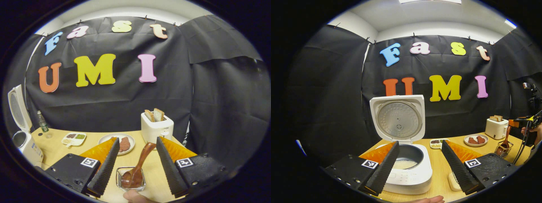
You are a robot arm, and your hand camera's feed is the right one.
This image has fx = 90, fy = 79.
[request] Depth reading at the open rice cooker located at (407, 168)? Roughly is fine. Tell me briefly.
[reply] Somewhere near 171 millimeters.
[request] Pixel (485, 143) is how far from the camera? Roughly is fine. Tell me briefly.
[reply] Around 369 millimeters.
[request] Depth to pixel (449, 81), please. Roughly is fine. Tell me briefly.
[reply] 763 millimeters, roughly.
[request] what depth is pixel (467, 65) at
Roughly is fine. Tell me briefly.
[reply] It's roughly 711 millimeters from the lens.
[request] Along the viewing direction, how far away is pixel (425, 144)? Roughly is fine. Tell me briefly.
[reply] Somewhere near 581 millimeters.
